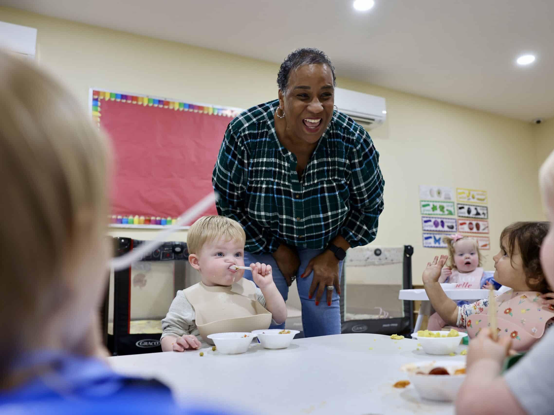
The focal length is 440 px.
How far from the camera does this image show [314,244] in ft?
5.53

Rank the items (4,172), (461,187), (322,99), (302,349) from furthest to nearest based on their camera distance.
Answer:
(461,187) > (322,99) > (302,349) > (4,172)

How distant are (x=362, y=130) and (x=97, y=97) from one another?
7.52ft

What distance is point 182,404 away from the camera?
0.43 meters

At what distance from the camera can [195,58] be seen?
12.0 feet

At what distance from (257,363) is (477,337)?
1.61ft

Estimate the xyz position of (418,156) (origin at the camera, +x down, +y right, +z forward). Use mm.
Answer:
(-559, 1542, 4767)

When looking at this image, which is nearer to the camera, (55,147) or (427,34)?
(55,147)

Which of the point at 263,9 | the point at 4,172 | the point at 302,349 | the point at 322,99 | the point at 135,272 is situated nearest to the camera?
the point at 4,172

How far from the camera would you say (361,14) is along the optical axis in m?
3.25

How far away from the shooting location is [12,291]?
0.97 feet

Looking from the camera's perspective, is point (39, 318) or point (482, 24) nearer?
point (39, 318)

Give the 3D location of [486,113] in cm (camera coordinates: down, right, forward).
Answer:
(-115, 258, 536)

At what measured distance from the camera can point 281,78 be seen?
171 cm

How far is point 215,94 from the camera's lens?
371 cm

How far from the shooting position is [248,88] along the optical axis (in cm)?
388

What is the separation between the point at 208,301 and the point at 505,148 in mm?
5176

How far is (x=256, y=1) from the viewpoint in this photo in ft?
10.0

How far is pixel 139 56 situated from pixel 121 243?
174cm

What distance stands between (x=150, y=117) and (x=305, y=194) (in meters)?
2.14

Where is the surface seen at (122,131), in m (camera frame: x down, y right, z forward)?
(-0.56, -1.15, 3.30)

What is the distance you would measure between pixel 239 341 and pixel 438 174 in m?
4.34

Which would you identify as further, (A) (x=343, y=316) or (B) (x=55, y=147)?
(A) (x=343, y=316)
